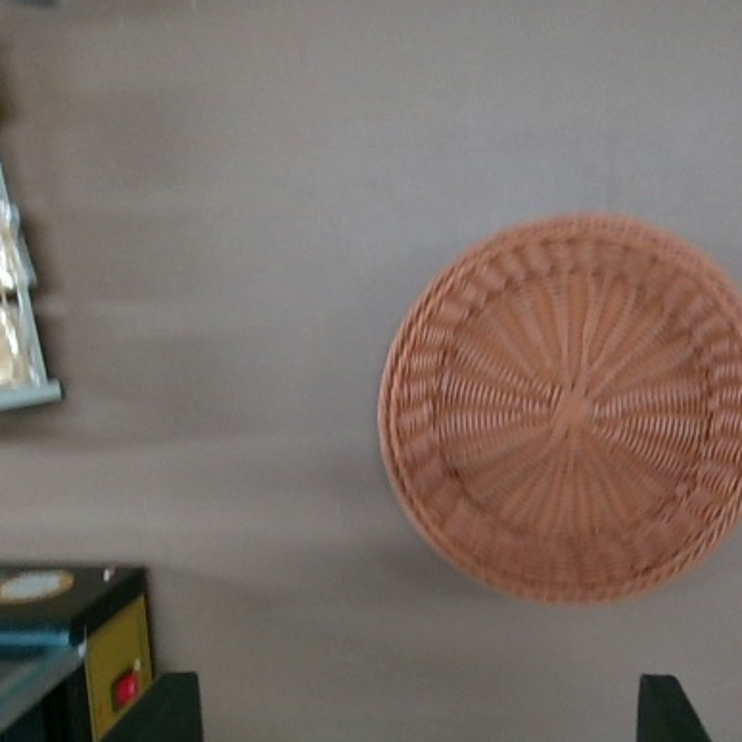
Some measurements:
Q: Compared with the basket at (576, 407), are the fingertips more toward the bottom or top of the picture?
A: bottom
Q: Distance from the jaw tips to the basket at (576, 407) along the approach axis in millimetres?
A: 438 millimeters
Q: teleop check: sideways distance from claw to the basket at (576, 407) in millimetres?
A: 91 millimeters right
